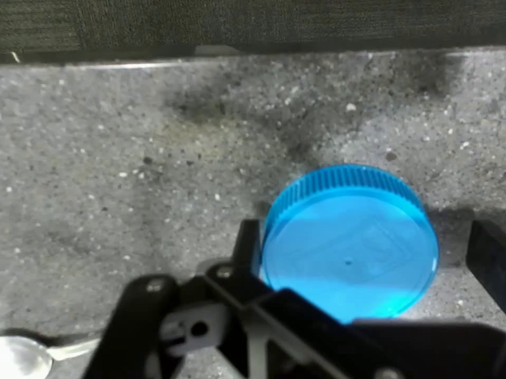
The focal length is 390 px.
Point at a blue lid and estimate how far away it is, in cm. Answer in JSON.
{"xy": [350, 245], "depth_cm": 14.6}
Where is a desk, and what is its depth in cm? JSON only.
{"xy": [81, 173], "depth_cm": 16.2}
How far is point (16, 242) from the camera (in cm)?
17.8
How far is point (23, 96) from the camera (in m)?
0.147
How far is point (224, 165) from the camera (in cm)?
15.9
